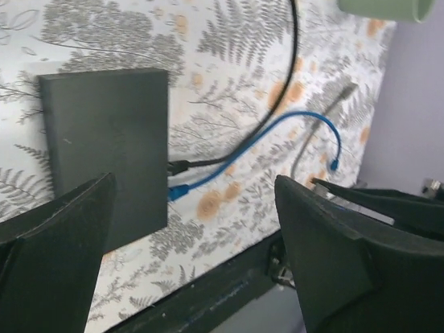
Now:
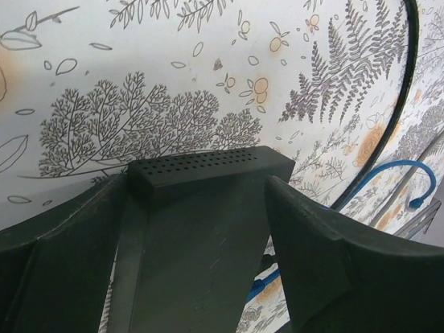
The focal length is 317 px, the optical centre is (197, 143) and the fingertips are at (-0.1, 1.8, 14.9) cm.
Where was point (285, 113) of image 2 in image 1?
[201, 47]
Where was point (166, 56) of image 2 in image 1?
out of view
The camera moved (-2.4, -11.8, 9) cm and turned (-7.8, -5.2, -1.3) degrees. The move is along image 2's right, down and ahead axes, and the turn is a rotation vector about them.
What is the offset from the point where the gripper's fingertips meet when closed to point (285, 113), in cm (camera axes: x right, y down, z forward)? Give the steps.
Match in image 1: (201, 47)
Lens distortion: small
With the camera's turn undone = (201, 47) rotated by (7.8, 5.2, 1.3) degrees = (234, -3)
Shift in y = -3 - 113 = -116 px
Pixels from centre = -3 - 143 = -146 px
Depth = (focal length × move down - pixels from centre × move ahead) / shift = (317 × (-11.8) - (-146) × 9) / (-116) = (-3740.6 - (-1314)) / (-116) = -2426.6 / (-116) = 20.9 cm
Right of the camera = (x - centre x) × depth / focal length = (285 - 197) × 20.9 / 317 = 5.8 cm
Down from the camera = (y - centre y) × depth / focal length = (113 - 143) × 20.9 / 317 = -2.0 cm
Offset = (right, down, depth) - fingertips = (5.8, -2.0, 20.9) - (-0.1, 1.8, 14.9) = (5.9, -3.8, 6.0) cm
Between the fingers? no
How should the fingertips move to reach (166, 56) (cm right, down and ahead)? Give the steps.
Match in image 1: out of view, so can't triangulate
Depth by eye ≈ 13.9 cm
Right of the camera = (x - centre x) × depth / focal length = (166 - 197) × 13.9 / 317 = -1.4 cm
Down from the camera = (y - centre y) × depth / focal length = (56 - 143) × 13.9 / 317 = -3.8 cm
Offset = (right, down, depth) - fingertips = (-1.4, -3.8, 13.9) - (-0.1, 1.8, 14.9) = (-1.3, -5.6, -1.0) cm
Between the fingers? no
